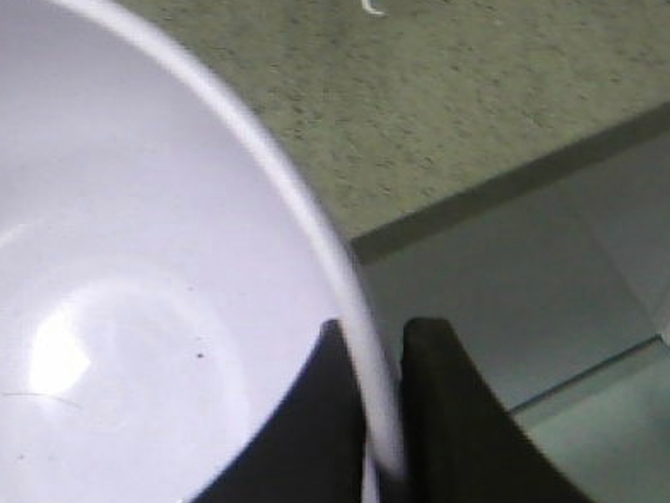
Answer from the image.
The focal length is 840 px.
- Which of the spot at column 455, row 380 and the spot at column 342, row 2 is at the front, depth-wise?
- Of the spot at column 455, row 380 and the spot at column 342, row 2, the lower depth value goes to the spot at column 455, row 380.
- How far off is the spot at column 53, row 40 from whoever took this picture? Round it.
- From the lens, the spot at column 53, row 40 is about 13 centimeters away.
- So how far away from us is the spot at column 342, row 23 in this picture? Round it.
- Along the camera's viewing axis, the spot at column 342, row 23 is 51 centimeters out.
